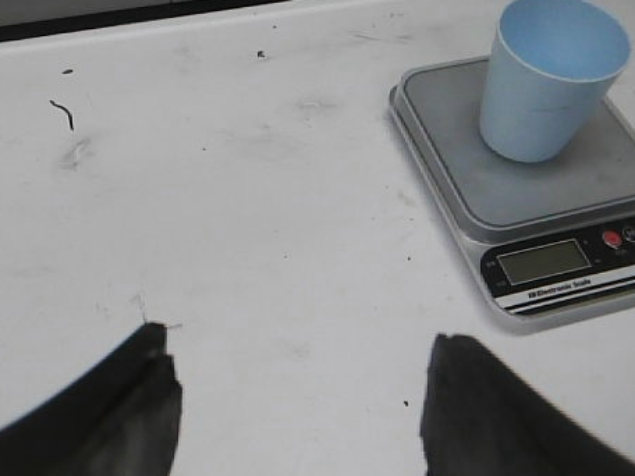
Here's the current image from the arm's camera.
The spot at <209, 383> has a depth from the camera of 38.4 cm.
Relative to the camera, the spot at <6, 41> sits at a depth of 53.8 cm.
Going straight from the spot at <524, 354> to the spot at <290, 358> covers 13.8 cm.
The spot at <281, 216> appears at a camera distance of 45.2 cm.
By my estimate, the spot at <524, 354> is 40.6 cm from the camera.
Straight-line distance, the spot at <281, 216> to the spot at <609, 453>: 37.6 cm.
